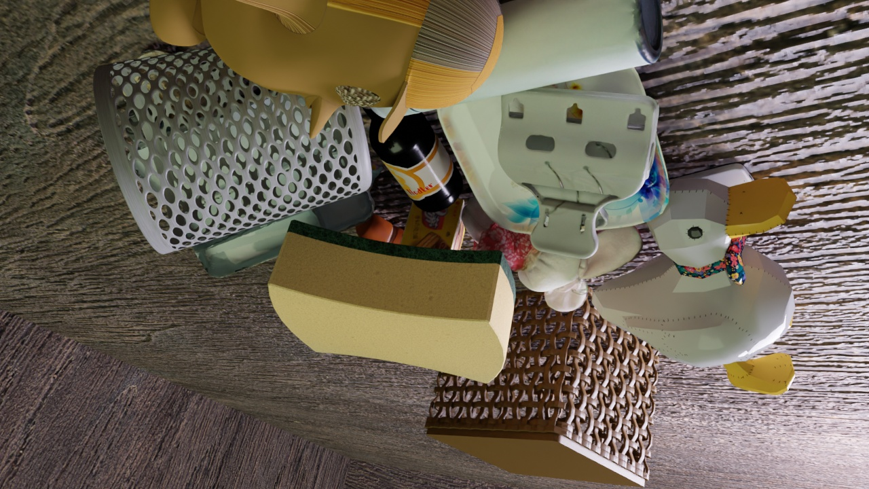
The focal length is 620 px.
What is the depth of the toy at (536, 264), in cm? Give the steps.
Edge pixels: (461, 214), (641, 247)
Real span parallel to the image plane ~ 21.1 cm
Span in the image = sqrt((641 - 461)**2 + (247 - 214)**2) = 183 px
Distance = focal length * real span / span in the image = 620 * 21.1 / 183 = 71.5 cm
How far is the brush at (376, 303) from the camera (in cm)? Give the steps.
Edge pixels: (268, 280), (513, 317)
Real span parallel to the image plane ~ 27.2 cm
Span in the image = sqrt((513 - 268)**2 + (317 - 280)**2) = 248 px
Distance = focal length * real span / span in the image = 620 * 27.2 / 248 = 68.0 cm
